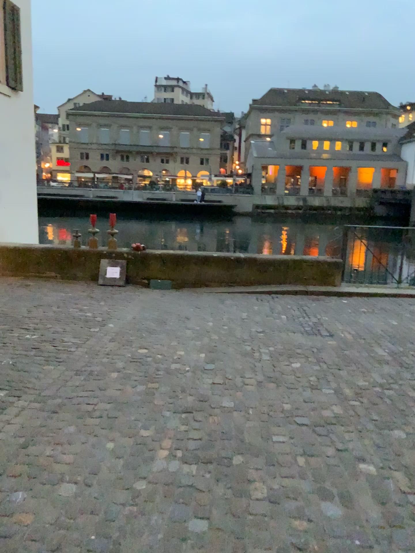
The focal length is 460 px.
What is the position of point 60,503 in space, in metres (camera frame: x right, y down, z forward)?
(-0.65, 1.04, 2.04)

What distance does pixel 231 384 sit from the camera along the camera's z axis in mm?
3508

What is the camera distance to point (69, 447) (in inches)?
99.6

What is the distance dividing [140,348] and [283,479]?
2.36 meters

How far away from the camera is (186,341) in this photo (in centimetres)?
462

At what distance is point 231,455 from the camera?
2480 mm

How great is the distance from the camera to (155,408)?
305 cm

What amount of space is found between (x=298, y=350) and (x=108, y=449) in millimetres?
2378

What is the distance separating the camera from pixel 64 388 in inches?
132

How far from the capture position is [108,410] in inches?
118

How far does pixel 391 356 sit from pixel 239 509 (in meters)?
2.76

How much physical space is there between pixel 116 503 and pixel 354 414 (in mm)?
1692

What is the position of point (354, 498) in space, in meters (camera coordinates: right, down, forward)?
(0.69, 1.07, 2.13)

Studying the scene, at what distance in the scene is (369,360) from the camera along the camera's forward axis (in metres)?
4.14

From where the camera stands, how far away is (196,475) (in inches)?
89.8

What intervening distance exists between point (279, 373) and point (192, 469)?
1.58 metres

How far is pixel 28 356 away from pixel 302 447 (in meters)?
2.58

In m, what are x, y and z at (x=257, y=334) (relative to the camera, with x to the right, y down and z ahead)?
(0.54, 0.69, 4.88)
